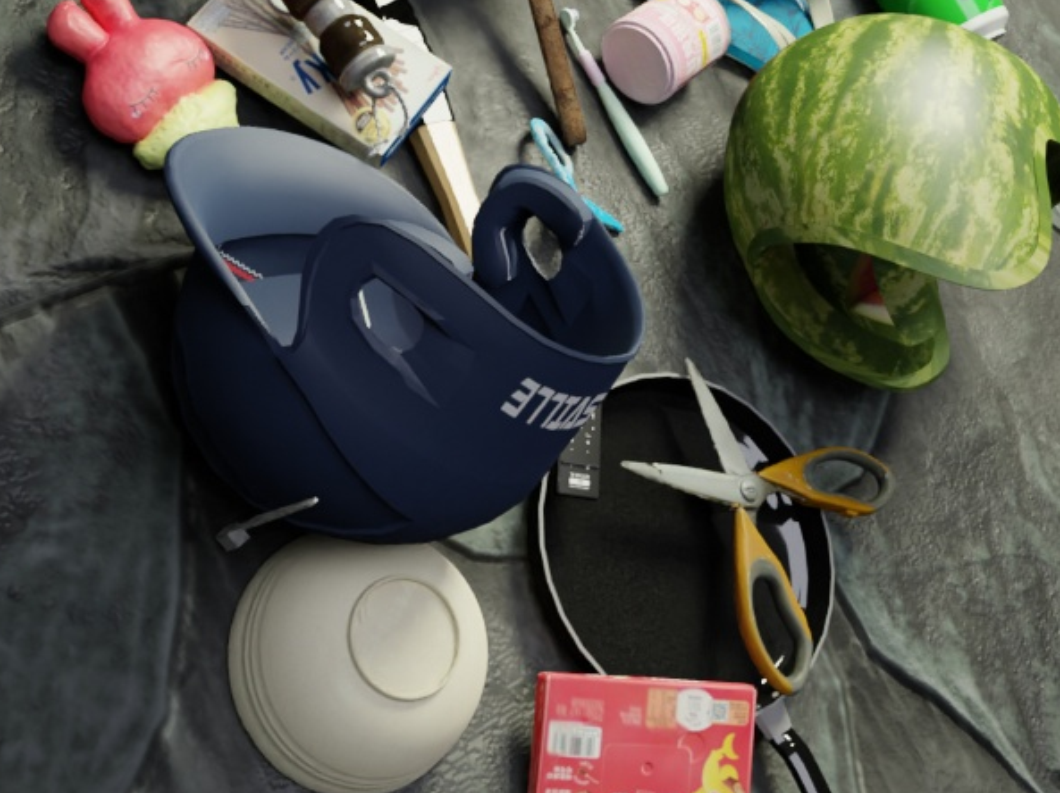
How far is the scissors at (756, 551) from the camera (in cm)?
107.1
